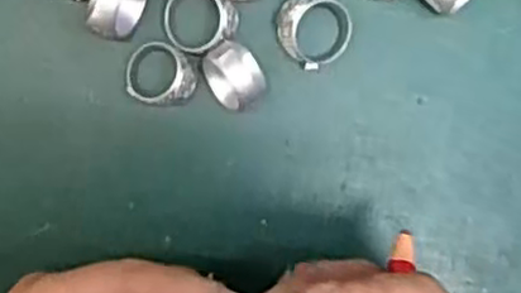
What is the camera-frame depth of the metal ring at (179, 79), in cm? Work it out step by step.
Edge pixels: (124, 76), (197, 76)
Actual size across the view ≈ 2.6 cm
Size in the image = 197 − 124 = 73 px
Focal length ≈ 860 px
Depth = focal length × actual size ÷ size in the image = 860 × 2.6 ÷ 73 = 30.6 cm
